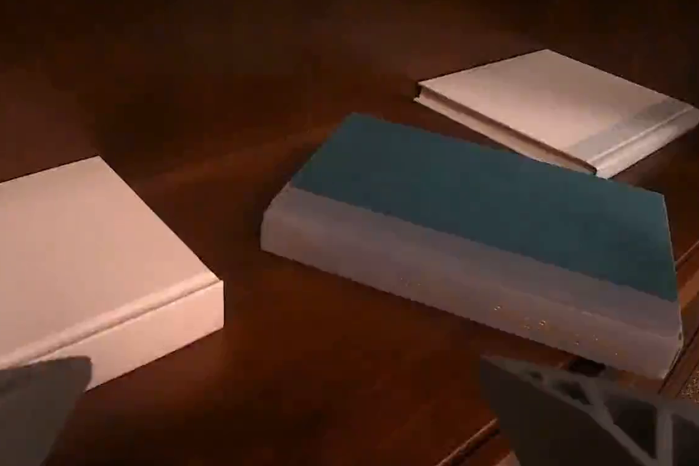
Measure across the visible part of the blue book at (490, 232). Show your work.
Physical size ≈ 23.9 cm
Opposite edges: (300, 170), (677, 294)
Size in the image = √((677 - 300)² + (294 - 170)²) = 397 px
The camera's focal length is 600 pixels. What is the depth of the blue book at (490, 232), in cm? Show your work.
Depth = focal length · physical size / size in the image = 600 · 23.9 / 397 = 36.1 cm
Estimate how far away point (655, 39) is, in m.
0.603
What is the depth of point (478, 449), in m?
0.276
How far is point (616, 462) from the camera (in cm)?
7.1
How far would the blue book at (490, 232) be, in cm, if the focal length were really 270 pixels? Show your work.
Depth = focal length · physical size / size in the image = 270 · 23.9 / 397 = 16.3 cm
